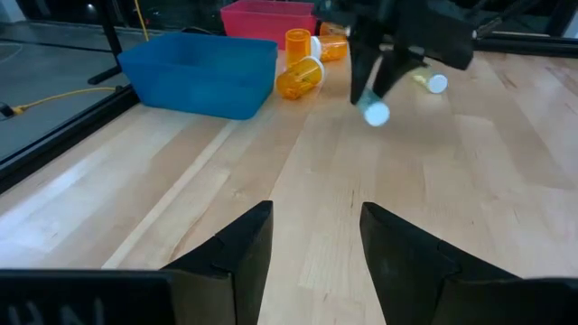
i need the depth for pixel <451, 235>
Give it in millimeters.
It's roughly 239 millimeters from the lens.
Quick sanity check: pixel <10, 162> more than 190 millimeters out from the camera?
yes
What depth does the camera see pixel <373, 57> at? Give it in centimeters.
That's 31.9 centimeters.
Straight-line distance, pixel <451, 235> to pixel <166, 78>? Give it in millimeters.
approx 355 millimeters
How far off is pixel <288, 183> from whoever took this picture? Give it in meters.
The depth is 0.286 meters.
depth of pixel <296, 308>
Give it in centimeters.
It's about 19.2 centimeters away.
